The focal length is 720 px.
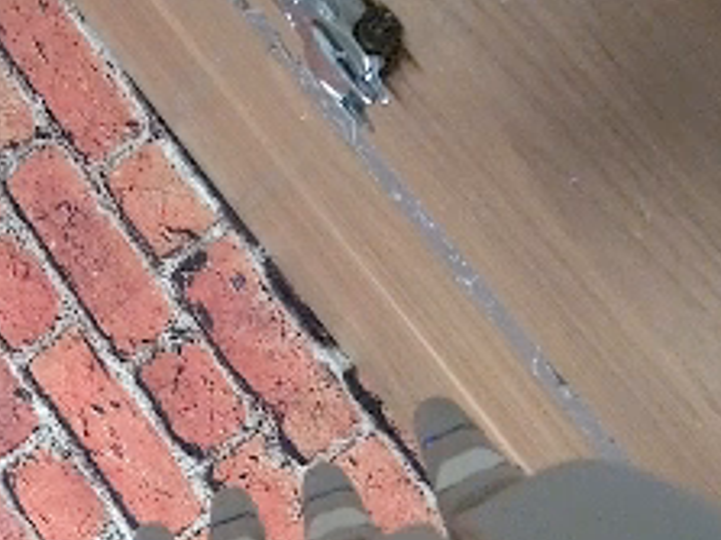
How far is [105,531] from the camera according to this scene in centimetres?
53.5

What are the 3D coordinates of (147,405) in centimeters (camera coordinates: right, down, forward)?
(-16.8, 9.8, 56.0)

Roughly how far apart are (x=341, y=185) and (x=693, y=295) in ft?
0.600

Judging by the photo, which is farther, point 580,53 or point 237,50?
point 237,50

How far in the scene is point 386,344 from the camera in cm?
48.5

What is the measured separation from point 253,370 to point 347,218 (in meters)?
0.218

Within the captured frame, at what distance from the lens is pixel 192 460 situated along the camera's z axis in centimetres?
55.9

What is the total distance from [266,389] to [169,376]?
0.258 feet

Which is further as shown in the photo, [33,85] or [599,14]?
[33,85]

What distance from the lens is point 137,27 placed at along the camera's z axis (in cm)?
49.4

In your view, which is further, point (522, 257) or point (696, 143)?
point (522, 257)

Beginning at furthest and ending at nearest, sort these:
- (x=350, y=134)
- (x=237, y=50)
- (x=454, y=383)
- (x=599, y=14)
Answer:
1. (x=454, y=383)
2. (x=237, y=50)
3. (x=350, y=134)
4. (x=599, y=14)

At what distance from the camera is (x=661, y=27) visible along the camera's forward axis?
0.188 metres

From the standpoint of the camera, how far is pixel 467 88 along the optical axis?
25.3cm

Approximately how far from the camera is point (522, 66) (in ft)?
0.749

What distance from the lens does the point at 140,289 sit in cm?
57.5

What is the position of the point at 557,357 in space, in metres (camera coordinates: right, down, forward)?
(0.071, 0.033, 0.315)

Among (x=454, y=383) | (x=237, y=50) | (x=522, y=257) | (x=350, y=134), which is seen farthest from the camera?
(x=454, y=383)

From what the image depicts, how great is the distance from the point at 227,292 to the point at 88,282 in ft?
0.378

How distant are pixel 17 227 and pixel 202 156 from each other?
0.164 metres

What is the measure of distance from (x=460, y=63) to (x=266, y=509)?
40.2cm

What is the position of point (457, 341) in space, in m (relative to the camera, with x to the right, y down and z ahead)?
(0.043, 0.033, 0.384)

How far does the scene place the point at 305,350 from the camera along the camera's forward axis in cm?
59.2
